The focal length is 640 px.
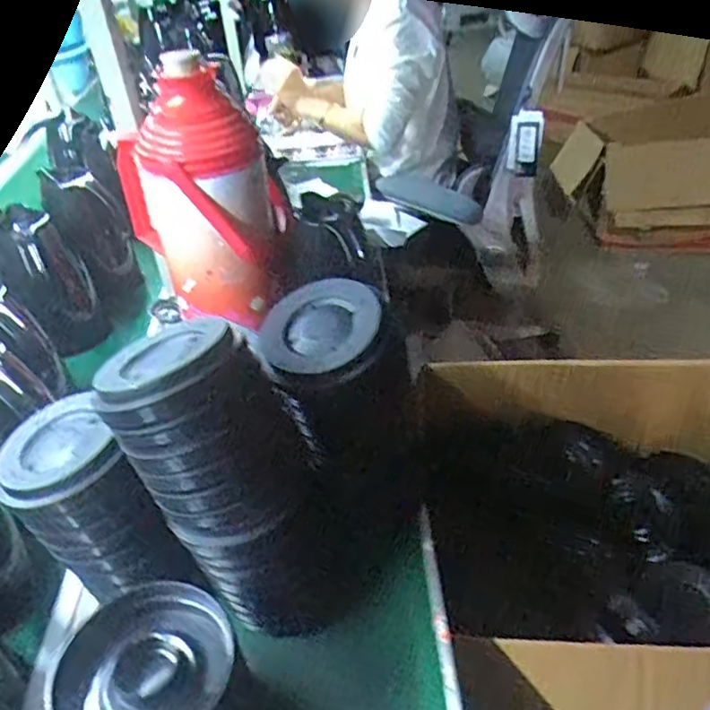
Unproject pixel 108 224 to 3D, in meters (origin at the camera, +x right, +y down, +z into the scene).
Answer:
(-0.387, -0.205, 1.011)

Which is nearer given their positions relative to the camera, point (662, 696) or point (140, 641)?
point (140, 641)

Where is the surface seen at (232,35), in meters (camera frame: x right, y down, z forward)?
(-0.347, -0.907, 1.824)

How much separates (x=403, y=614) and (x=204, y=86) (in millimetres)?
610

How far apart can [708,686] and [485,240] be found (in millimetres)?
973

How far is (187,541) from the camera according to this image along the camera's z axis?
51.5 centimetres

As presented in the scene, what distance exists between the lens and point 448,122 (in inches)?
49.38

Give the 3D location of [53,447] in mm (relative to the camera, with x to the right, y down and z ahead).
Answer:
(-252, 77, 536)

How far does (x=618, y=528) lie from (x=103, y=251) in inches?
34.72

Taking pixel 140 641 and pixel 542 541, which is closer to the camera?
pixel 140 641

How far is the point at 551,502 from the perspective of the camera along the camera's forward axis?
0.874 meters

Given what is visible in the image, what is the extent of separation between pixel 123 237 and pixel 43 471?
23.00 inches

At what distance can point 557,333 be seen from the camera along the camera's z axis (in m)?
2.071

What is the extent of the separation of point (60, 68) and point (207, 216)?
56.48 inches

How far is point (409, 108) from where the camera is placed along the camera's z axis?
1254 millimetres

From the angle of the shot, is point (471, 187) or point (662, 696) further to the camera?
point (471, 187)

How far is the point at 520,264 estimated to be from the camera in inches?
60.77

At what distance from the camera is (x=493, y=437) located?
2.975ft

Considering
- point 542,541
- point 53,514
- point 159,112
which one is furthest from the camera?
point 542,541

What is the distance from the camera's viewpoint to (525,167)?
1.284 metres

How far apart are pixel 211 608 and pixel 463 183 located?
1038 mm

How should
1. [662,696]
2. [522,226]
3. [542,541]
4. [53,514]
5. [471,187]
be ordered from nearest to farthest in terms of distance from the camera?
[53,514]
[662,696]
[542,541]
[471,187]
[522,226]

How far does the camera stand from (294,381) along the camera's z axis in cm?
54.8
